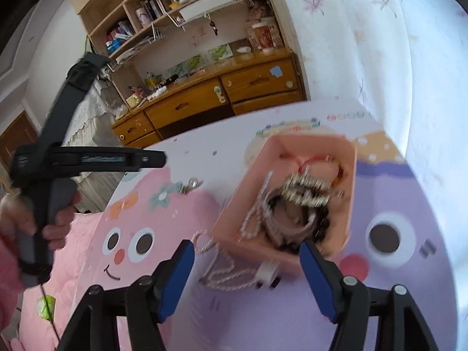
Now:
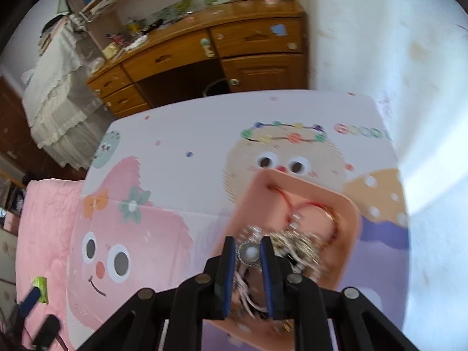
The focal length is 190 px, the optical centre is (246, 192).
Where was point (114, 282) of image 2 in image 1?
[133, 262]
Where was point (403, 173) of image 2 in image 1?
[389, 131]
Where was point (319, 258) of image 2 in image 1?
[332, 191]
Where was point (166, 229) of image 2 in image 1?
[194, 204]
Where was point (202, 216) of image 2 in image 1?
[227, 187]
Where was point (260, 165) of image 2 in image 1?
hidden
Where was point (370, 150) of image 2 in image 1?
[357, 124]
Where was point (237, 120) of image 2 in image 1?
[251, 127]
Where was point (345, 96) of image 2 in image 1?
[332, 100]
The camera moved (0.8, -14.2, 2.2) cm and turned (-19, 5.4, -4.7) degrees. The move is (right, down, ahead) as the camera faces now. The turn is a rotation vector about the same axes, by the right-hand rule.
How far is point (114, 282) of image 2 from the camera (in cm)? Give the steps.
Same point in image 1: (133, 262)
Lens distortion: too large to triangulate
Estimated depth ≈ 24.1 cm
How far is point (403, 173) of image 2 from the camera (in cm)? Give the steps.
Same point in image 1: (389, 131)
Lens distortion: too large to triangulate
Estimated depth ≈ 21.2 cm
